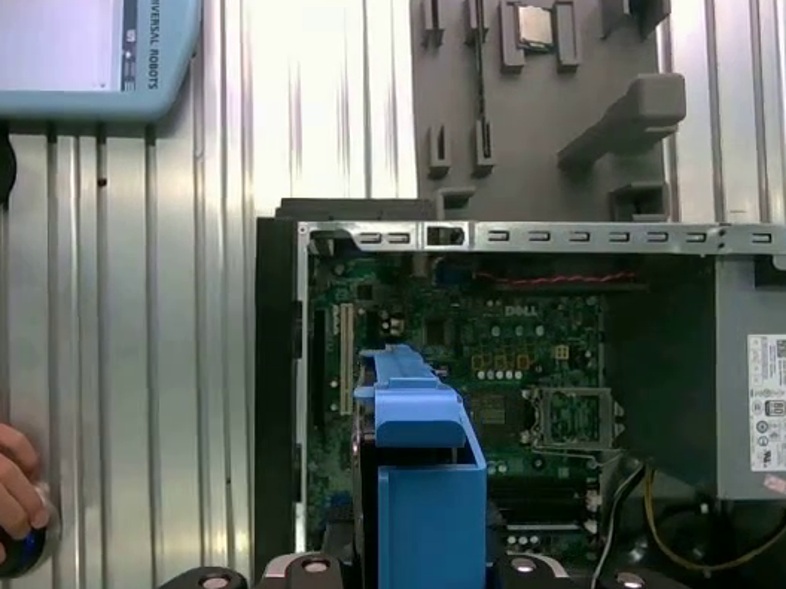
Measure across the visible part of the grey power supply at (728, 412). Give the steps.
Actual size: about 13.7 cm
Endpoints: (728, 258), (728, 499)
Size in pixels = 499 - 258 = 241 px
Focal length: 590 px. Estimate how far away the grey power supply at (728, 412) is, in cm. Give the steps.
Depth = focal length * actual size / size in pixels = 590 * 13.7 / 241 = 33.5 cm
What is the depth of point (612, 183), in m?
0.491
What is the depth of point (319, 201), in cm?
34.7
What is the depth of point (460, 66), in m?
0.490
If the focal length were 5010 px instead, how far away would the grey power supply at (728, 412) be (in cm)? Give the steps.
Depth = focal length * actual size / size in pixels = 5010 * 13.7 / 241 = 284.8 cm
